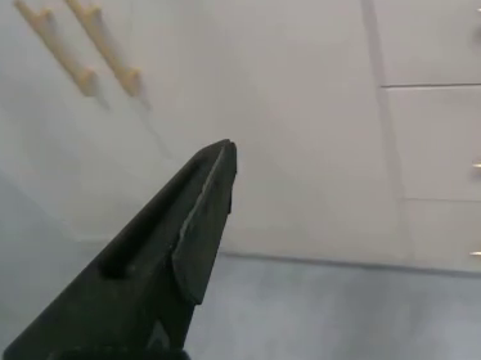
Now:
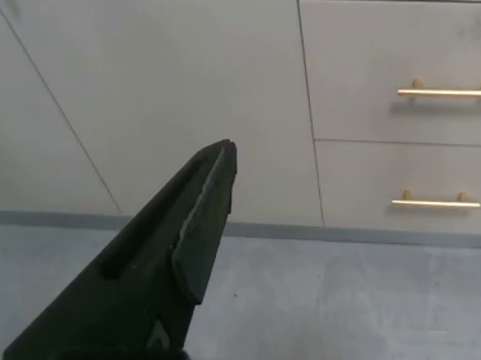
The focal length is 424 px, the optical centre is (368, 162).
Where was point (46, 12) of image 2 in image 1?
[171, 107]
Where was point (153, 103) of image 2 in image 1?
[257, 170]
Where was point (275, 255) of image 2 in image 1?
[366, 292]
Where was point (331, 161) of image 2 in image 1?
[416, 214]
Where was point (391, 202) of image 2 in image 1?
[476, 249]
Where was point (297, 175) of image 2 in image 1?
[385, 225]
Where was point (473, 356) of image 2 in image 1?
out of view
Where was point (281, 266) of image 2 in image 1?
[372, 304]
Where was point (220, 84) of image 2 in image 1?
[314, 155]
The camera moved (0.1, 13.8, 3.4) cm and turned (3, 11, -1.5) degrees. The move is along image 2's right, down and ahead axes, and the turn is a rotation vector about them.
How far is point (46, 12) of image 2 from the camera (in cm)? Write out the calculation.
Match in image 1: (171, 107)
Lens distortion: small
Corrected for the turn = (171, 107) rotated by (-3, -11, 1.5) degrees = (64, 117)
Shift in y = 117 - 12 = 105 px
Pixels from centre = 117 - 162 = -45 px
Depth = (focal length × move down - pixels from centre × move ahead) / shift = (424 × 13.8 - (-45) × 3.4) / 105 = (5851.2 - (-153)) / 105 = 6004.2 / 105 = 57.2 cm
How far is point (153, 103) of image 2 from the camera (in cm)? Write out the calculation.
Match in image 1: (257, 170)
Lens distortion: small
Corrected for the turn = (257, 170) rotated by (-3, -11, 1.5) degrees = (163, 189)
Shift in y = 189 - 103 = 86 px
Pixels from centre = 189 - 162 = 27 px
Depth = (focal length × move down - pixels from centre × move ahead) / shift = (424 × 13.8 - 27 × 3.4) / 86 = (5851.2 - 91.8) / 86 = 5759.4 / 86 = 67.0 cm
